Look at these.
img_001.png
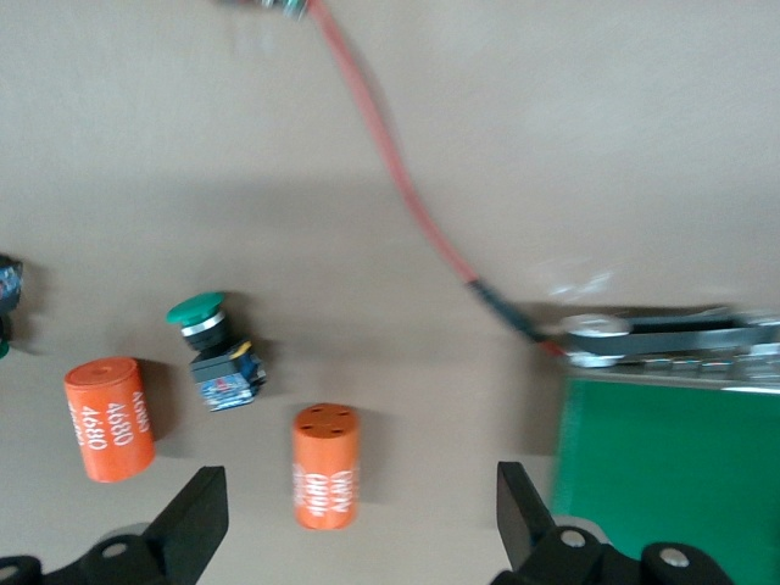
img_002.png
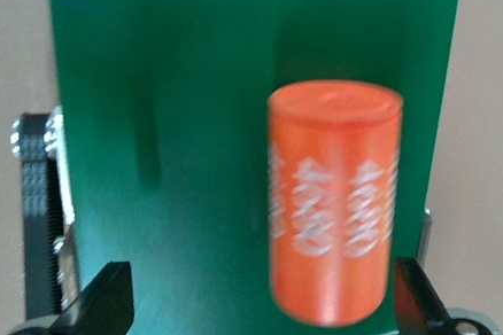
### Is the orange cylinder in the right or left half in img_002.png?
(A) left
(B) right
B

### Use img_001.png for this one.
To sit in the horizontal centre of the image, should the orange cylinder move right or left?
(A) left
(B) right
B

